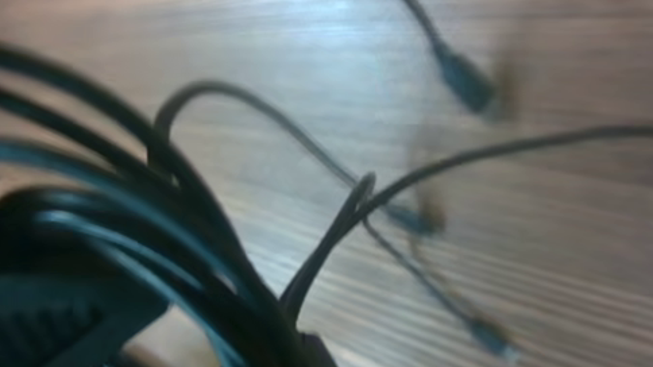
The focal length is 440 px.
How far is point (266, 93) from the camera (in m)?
0.276
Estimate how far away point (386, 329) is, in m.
0.265
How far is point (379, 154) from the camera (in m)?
0.241
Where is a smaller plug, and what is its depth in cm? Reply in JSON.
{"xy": [467, 81], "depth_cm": 20.6}
